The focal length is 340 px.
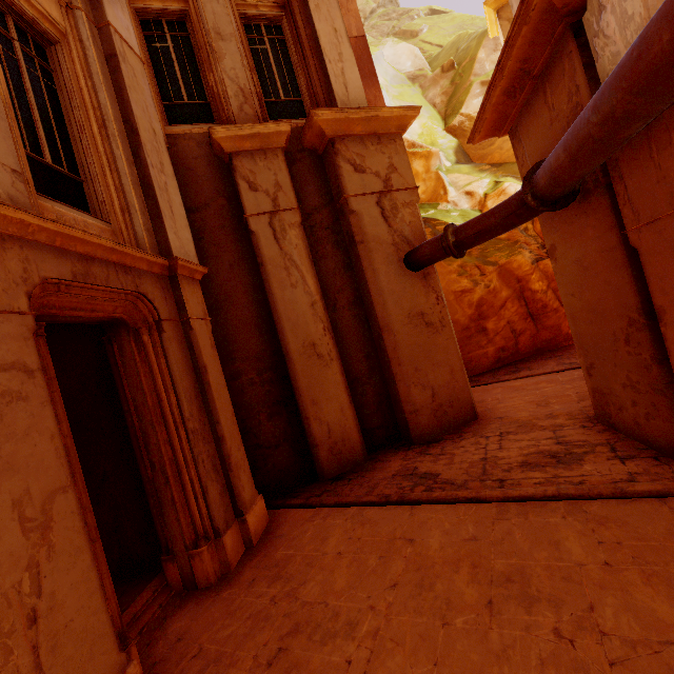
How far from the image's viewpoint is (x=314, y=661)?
120 inches

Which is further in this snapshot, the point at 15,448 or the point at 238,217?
the point at 238,217

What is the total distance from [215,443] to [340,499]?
236 cm

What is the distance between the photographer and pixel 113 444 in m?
5.09

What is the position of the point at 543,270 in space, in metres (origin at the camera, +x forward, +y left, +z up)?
(13.91, -8.54, 2.76)

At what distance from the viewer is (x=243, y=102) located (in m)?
7.46

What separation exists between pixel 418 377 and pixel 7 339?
266 inches

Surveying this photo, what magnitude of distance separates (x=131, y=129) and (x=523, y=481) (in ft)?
26.3

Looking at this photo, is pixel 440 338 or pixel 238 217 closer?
pixel 238 217

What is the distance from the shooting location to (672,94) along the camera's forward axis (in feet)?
7.93

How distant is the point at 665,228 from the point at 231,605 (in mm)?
6282

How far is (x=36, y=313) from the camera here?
303 cm

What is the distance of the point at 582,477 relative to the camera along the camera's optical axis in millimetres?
4629

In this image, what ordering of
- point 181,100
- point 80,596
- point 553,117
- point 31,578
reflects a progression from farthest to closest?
point 181,100 → point 553,117 → point 80,596 → point 31,578

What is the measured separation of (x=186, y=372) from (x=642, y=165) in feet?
19.8

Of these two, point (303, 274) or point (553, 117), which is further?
point (303, 274)

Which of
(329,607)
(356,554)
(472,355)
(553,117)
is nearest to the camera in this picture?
(329,607)

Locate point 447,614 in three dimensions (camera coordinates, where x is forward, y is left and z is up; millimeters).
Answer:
(3137, -1024, -2583)

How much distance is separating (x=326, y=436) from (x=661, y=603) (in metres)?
5.26

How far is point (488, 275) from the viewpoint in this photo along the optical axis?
1341cm

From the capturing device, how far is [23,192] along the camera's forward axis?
3.26 m

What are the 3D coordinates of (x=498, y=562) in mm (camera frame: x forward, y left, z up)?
(3568, -1712, -2392)

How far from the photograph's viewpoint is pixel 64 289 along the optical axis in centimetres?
354
